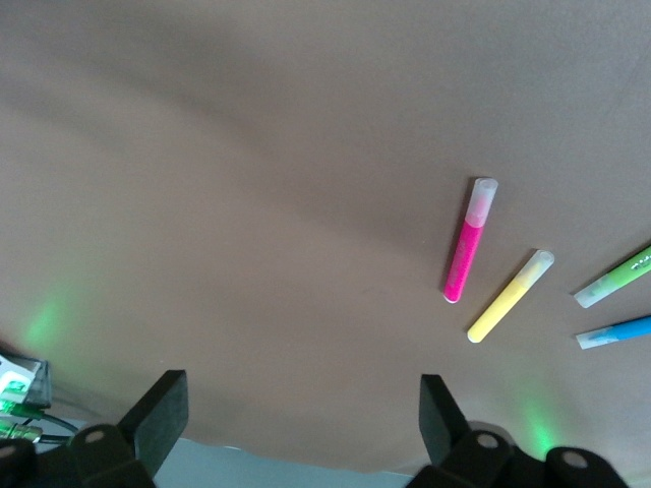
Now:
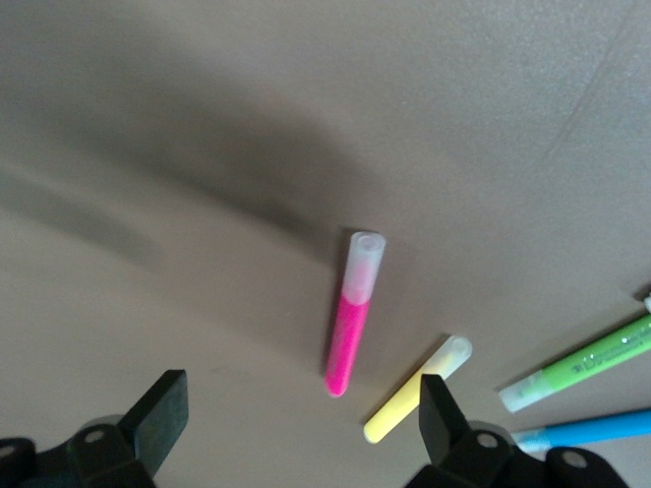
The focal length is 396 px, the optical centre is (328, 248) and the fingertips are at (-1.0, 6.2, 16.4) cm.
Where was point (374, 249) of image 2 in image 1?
[490, 189]
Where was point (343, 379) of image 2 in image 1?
[459, 288]
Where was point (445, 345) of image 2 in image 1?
[534, 256]
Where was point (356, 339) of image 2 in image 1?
[472, 253]
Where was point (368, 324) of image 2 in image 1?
[479, 243]
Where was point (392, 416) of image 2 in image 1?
[490, 319]
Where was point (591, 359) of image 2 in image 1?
[646, 260]
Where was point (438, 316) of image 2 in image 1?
[530, 235]
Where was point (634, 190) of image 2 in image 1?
out of view
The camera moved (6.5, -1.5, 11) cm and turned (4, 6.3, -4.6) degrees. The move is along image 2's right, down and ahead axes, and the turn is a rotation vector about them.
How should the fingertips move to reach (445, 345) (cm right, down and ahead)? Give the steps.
Match in image 1: (534, 256)
Lens distortion: small
Corrected for the turn = (534, 256) rotated by (-4, -6.3, 4.6) degrees = (480, 297)
Disparity in y = 297 - 345 = -48 px
Pixels from centre = 297 - 248 = 49 px
Depth = (focal length · move down - pixels from centre · move ahead) / disparity = (396 · (-1.5) - 49 · 11) / (-48) = (-594 - 539) / (-48) = -1133 / (-48) = 23.6 cm
Right of the camera = (x - centre x) · depth / focal length = (445 - 328) · 23.6 / 396 = 7.0 cm
Down from the camera = (y - centre y) · depth / focal length = (345 - 248) · 23.6 / 396 = 5.8 cm
From the fingertips = (right, down, depth) - fingertips = (7.0, 5.8, 23.6) - (-1.0, 6.2, 16.4) = (8.0, -0.4, 7.2) cm
Between the fingers? no
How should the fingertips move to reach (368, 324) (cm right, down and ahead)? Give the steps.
Match in image 1: (479, 243)
Lens distortion: small
Corrected for the turn = (479, 243) rotated by (-4, -6.3, 4.6) degrees = (430, 280)
Disparity in x = 430 - 368 = 62 px
Pixels from centre = 430 - 328 = 102 px
Depth = (focal length · move right - pixels from centre · move ahead) / disparity = (396 · 6.5 - 102 · 11) / 62 = (2574 - 1122) / 62 = 1452 / 62 = 23.4 cm
Right of the camera = (x - centre x) · depth / focal length = (368 - 328) · 23.4 / 396 = 2.4 cm
Down from the camera = (y - centre y) · depth / focal length = (324 - 248) · 23.4 / 396 = 4.5 cm
From the fingertips = (right, down, depth) - fingertips = (2.4, 4.5, 23.4) - (-1.0, 6.2, 16.4) = (3.4, -1.7, 7.0) cm
Between the fingers? no
